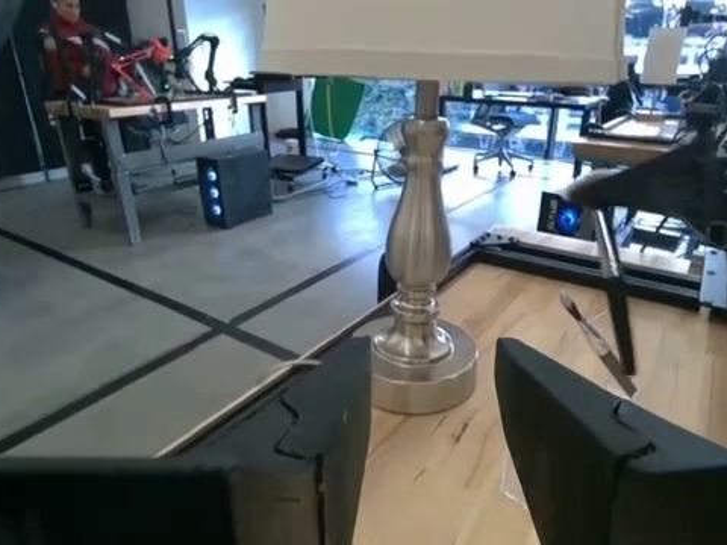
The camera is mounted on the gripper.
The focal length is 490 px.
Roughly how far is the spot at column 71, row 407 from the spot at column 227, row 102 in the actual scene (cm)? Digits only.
256
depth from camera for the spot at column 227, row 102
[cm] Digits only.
369
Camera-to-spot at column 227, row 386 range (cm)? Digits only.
189
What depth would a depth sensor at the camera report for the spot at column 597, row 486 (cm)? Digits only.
6
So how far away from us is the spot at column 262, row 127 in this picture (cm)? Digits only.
418
